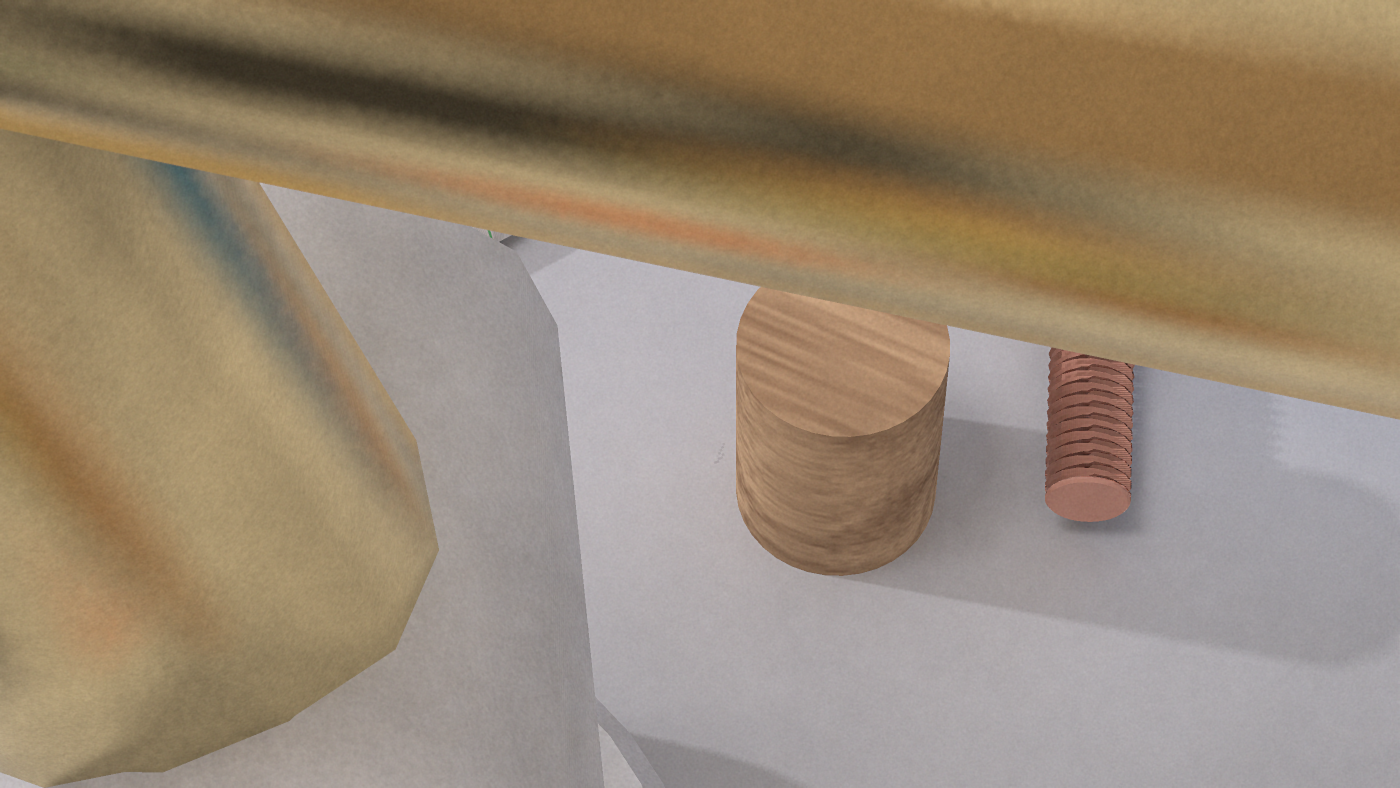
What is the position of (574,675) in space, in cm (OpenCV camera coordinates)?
(-1.7, 3.8, 46.7)

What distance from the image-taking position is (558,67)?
29.5cm

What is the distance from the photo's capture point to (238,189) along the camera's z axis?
38.8cm

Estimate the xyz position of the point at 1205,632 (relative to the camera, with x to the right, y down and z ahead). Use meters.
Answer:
(0.091, 0.043, 0.626)

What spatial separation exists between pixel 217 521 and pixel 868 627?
25.1cm

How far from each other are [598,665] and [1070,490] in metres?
0.090

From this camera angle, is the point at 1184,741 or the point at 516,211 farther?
the point at 1184,741

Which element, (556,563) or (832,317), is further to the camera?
(832,317)

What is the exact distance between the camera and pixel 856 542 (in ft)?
2.040

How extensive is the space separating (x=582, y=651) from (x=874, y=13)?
0.192 m

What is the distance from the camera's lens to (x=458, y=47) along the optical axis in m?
0.293

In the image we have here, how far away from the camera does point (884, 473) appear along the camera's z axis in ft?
1.978

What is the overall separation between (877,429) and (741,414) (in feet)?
0.096

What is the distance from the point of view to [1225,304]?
1.060 feet

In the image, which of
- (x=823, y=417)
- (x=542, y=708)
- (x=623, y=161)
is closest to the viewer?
(x=623, y=161)

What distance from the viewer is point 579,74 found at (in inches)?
11.66

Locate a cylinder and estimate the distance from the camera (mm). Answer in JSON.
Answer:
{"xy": [837, 430], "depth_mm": 590}

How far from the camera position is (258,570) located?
1.323 ft
